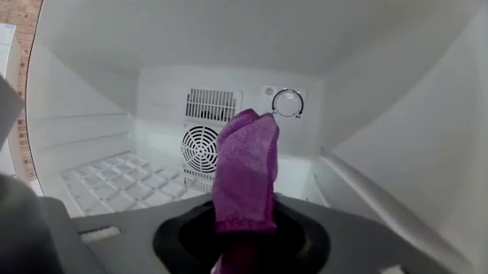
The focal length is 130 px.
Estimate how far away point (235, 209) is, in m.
0.073
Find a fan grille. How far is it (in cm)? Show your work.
Position in the image: (199, 141)
Edge pixels: (199, 125), (199, 171)
Size in pixels = 171 − 125 = 46 px
Physical size ≈ 7.3 cm
Depth = focal length × physical size ÷ size in pixels = 130 × 7.3 ÷ 46 = 20.6 cm
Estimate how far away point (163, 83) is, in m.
0.209
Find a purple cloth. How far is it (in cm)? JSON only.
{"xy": [246, 165], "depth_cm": 9.1}
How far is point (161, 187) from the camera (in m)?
0.155
